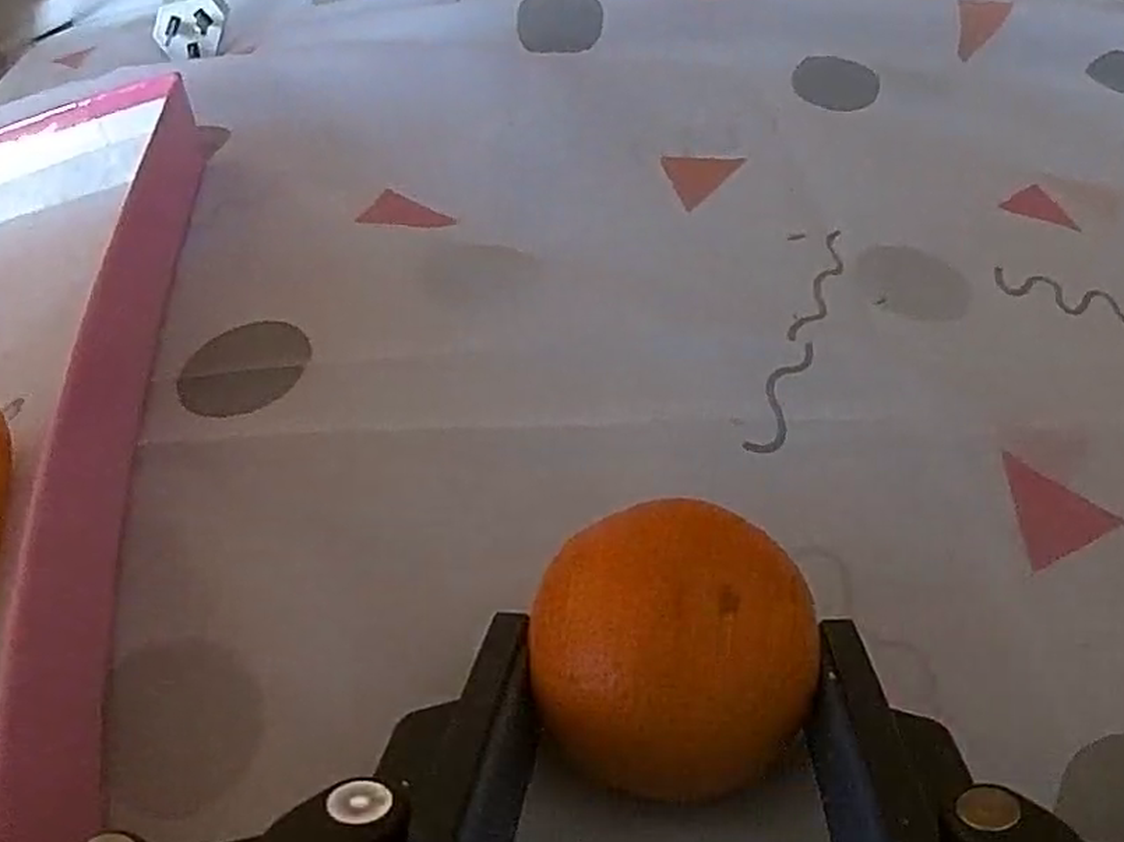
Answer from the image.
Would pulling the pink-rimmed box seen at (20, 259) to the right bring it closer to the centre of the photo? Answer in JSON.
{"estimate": "yes"}
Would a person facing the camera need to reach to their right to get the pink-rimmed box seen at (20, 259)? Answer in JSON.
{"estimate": "yes"}
